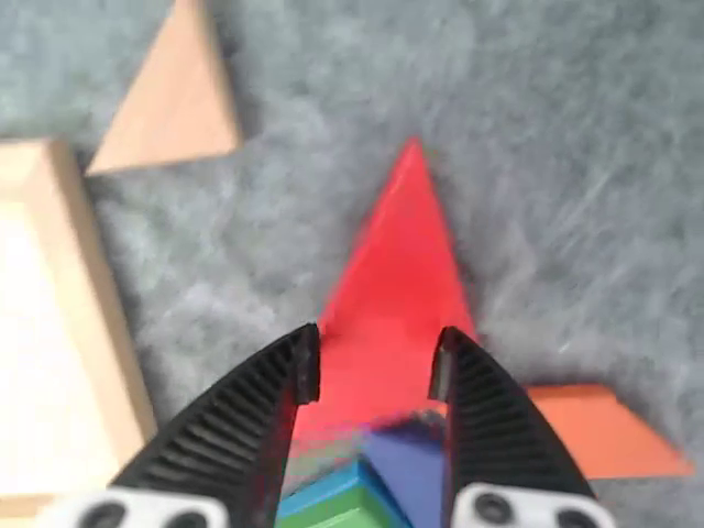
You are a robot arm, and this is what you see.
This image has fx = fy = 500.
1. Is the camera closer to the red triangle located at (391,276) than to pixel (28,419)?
Yes
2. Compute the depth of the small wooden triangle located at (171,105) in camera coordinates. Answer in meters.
Roughly 0.106 m.
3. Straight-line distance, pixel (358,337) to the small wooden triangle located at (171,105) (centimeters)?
That's roughly 7.2 cm.
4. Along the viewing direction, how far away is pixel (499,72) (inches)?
Approximately 4.3 in.
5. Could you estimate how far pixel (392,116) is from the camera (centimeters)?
Around 11.4 cm.
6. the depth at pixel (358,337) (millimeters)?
It's 133 mm away.
